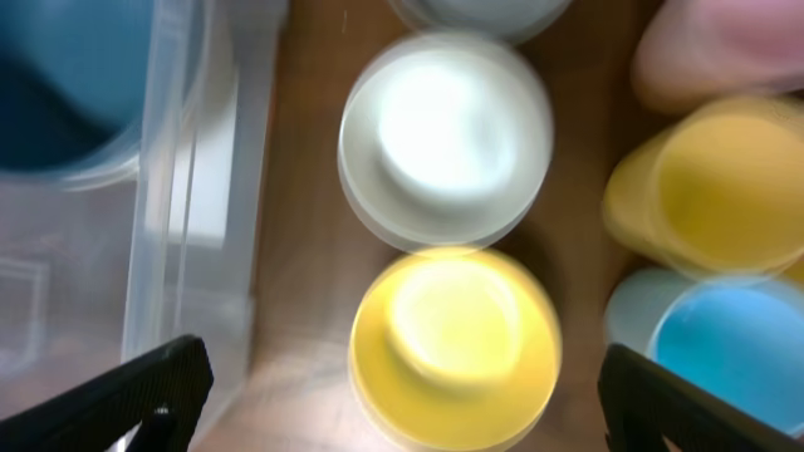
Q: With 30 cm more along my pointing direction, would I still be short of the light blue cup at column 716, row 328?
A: No
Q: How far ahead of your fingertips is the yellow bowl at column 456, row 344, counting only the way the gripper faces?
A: Approx. 14.7 cm
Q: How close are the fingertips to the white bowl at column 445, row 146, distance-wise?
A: Approx. 20.0 cm
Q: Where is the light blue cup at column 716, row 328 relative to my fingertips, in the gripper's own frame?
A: Right: 18.5 cm, down: 8.2 cm, forward: 11.9 cm
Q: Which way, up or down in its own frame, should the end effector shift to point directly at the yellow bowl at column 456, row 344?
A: Down
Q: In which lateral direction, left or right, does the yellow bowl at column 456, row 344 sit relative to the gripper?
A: Right
